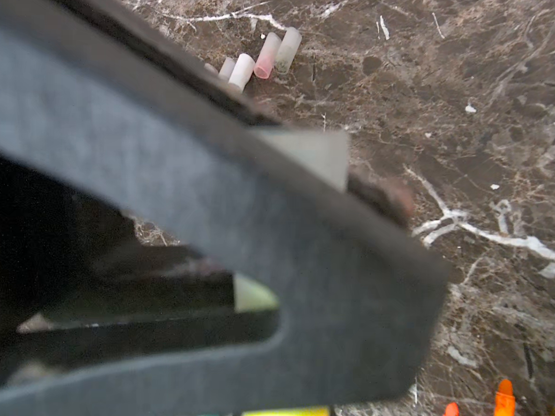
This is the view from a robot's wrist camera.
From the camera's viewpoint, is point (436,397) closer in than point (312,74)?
yes
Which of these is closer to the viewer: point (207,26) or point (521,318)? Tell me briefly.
Looks like point (521,318).
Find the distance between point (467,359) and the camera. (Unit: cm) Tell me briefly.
Depth: 17 centimeters.
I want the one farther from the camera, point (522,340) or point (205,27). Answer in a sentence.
The more distant is point (205,27).
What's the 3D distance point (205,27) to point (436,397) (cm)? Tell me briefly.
Straight line: 39 centimeters.
